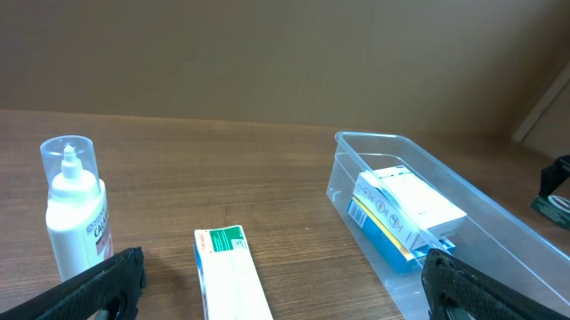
Q1. What's the camera depth reading for the surface at x=34, y=120? No need to be exact.
A1. 0.47 metres

Q2. Can you tell if the surface at x=331, y=291 is closer to the camera than the surface at x=211, y=283? Yes or no?
A2. no

Q3. depth of the surface at x=362, y=272
No need to be exact.
A3. 0.33 metres

Q4. At what distance from the camera does the surface at x=322, y=269 appear? No need to be exact.
A4. 0.32 metres

Q5. Report the depth value at the surface at x=60, y=180. No need to be exact.
A5. 0.19 metres

Q6. How far away from the viewer does the surface at x=155, y=274 sit? No need to be exact.
A6. 0.28 metres

Q7. Taking depth into account, what's the distance between the surface at x=331, y=291 and the surface at x=211, y=283? No need to be exact.
A7. 0.13 metres

Q8. What's the as-the-crow-flies distance from the surface at x=322, y=269 to the surface at x=155, y=274? No need to be exact.
A8. 0.17 metres

